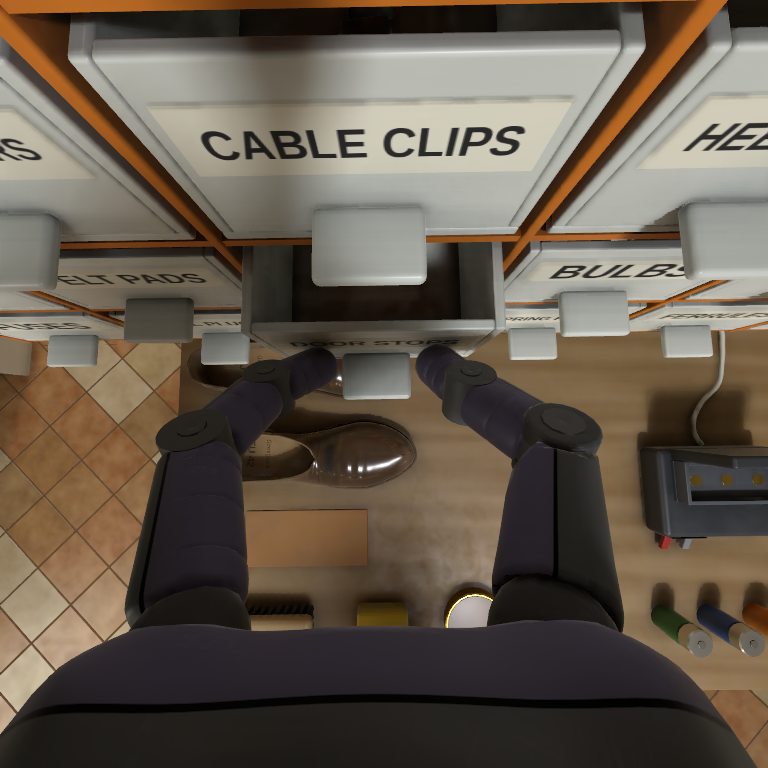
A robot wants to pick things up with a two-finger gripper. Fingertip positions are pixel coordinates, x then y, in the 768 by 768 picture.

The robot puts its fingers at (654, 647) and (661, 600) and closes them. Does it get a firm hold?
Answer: No

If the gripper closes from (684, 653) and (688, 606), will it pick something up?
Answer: Yes

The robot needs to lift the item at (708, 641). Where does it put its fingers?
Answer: [[669, 646], [689, 611]]

